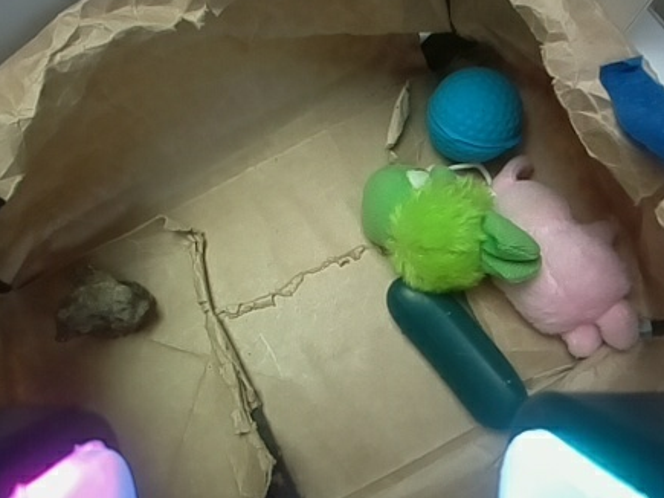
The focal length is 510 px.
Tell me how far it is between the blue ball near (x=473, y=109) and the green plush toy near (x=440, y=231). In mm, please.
61 millimetres
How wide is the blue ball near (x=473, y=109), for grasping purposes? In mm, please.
38 millimetres
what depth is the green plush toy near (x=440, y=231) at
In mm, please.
180 millimetres
